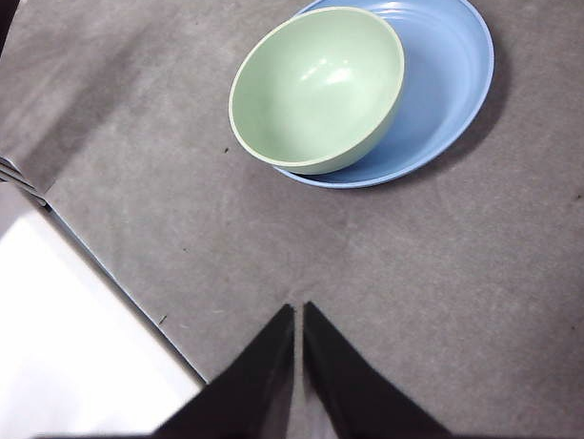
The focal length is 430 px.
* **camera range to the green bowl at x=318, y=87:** 372 millimetres.
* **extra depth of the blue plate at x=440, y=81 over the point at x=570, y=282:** 71 millimetres.
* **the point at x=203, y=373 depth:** 324 millimetres.
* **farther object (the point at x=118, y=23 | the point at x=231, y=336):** The point at x=118, y=23.
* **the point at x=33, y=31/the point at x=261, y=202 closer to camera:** The point at x=261, y=202.
